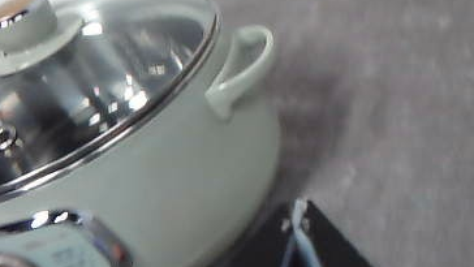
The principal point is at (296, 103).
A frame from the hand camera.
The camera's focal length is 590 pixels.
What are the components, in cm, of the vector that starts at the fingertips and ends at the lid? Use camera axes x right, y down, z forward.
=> (-14.8, -4.6, 25.4)
